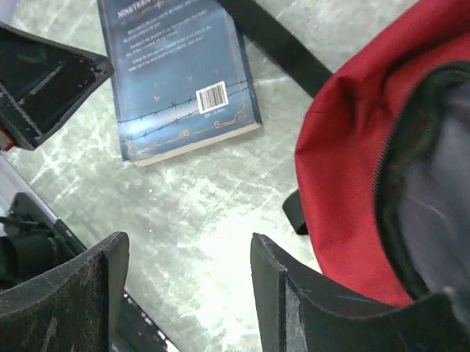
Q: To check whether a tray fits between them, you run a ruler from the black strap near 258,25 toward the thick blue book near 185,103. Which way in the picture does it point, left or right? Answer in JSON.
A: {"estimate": "left"}
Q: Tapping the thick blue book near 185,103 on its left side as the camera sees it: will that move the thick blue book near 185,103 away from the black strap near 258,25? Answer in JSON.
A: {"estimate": "no"}
